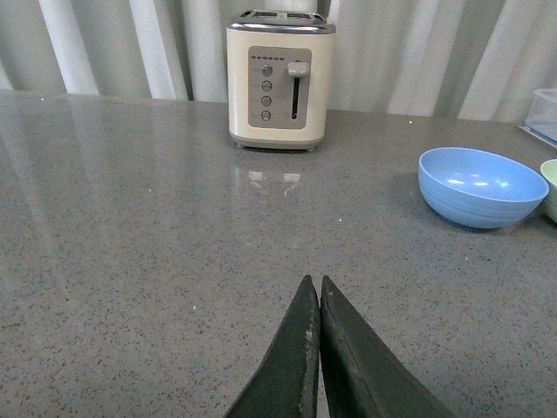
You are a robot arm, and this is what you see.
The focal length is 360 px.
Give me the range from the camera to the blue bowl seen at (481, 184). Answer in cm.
Somewhere near 46.0cm.
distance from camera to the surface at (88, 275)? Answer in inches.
12.6in.
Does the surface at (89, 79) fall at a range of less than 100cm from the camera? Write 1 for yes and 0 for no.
1
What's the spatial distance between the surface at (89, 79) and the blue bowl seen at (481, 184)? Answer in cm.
~76.7cm
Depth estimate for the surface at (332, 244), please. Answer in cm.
Maybe 37.7cm.
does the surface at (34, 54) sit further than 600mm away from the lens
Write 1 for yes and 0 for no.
1
